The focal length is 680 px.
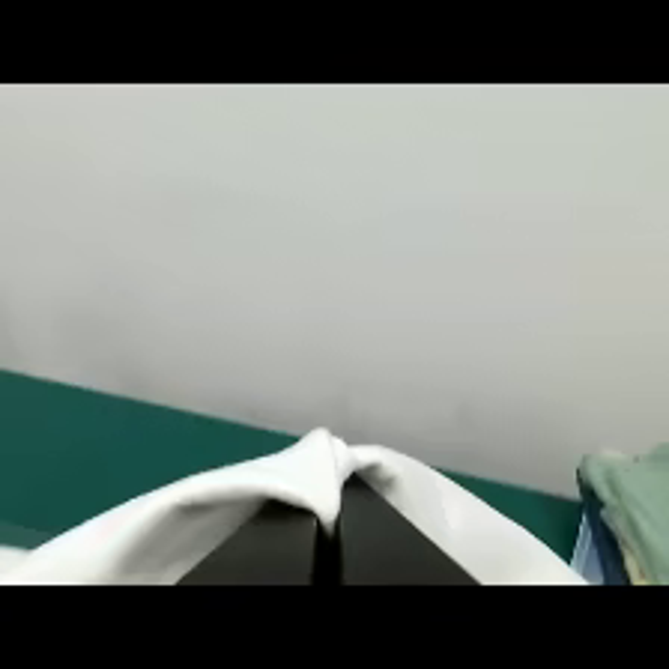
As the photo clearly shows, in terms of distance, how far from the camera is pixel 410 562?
109mm

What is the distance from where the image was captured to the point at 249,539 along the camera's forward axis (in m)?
0.119

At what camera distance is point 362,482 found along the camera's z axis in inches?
5.75
